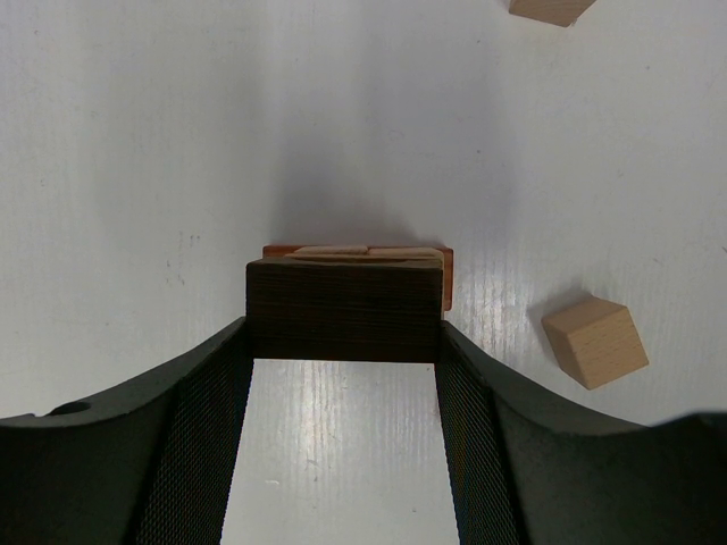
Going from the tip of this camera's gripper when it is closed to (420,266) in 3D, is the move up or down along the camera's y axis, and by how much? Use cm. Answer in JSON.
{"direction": "up", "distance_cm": 2.0}

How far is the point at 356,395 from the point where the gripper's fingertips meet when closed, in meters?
0.092

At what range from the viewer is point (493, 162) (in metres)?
0.216

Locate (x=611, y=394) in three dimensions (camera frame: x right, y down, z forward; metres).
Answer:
(0.131, 0.062, 0.230)

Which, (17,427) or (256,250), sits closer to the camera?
(17,427)

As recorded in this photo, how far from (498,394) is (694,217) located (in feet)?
0.655

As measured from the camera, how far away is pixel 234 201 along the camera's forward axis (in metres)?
0.218

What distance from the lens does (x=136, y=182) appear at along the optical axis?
21.7cm

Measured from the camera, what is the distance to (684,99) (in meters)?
0.212

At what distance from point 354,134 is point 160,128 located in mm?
94

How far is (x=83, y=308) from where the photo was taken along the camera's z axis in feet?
0.736

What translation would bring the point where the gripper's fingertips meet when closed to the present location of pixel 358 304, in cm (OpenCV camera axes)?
(0.5, -0.9, -1.4)

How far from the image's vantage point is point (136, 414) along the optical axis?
0.240 ft

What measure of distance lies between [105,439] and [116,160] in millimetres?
190

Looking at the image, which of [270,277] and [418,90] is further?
[418,90]

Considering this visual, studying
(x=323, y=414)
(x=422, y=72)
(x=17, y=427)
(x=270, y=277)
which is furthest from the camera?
(x=323, y=414)

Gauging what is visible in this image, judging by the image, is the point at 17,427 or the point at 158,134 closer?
the point at 17,427

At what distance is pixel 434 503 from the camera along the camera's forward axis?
0.238 m

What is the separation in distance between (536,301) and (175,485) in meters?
0.188

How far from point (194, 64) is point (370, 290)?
0.153 meters

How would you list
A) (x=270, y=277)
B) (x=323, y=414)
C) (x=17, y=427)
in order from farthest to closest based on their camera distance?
(x=323, y=414) → (x=270, y=277) → (x=17, y=427)

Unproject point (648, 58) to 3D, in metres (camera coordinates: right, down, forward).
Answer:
(0.136, -0.103, 0.209)

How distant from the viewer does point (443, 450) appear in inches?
9.21

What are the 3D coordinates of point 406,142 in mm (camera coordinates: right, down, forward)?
(21, -64, 214)

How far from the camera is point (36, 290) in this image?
22.3cm

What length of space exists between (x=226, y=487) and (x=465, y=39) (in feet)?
0.687

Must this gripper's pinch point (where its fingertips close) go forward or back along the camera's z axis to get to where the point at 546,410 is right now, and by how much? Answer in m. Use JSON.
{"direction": "back", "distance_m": 0.073}
